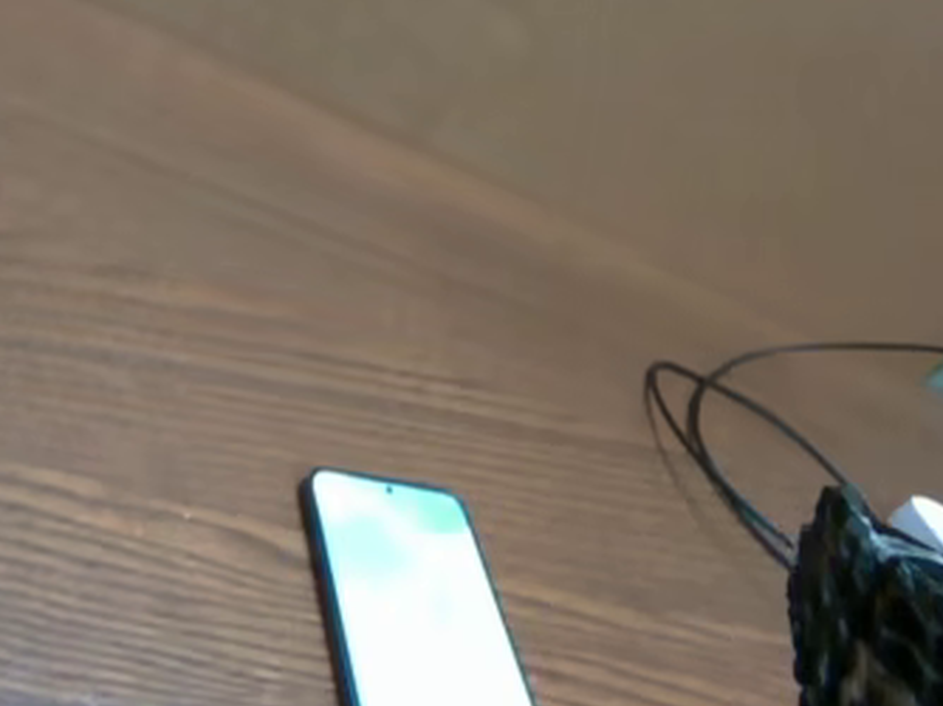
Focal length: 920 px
Move the jaws to point at the phone @ x=419, y=636: how far each way?
Answer: 1.6 cm right and 19.6 cm down, roughly.
How far off is the phone @ x=419, y=636 from whoever took this picture?
Answer: Approximately 31.8 cm.
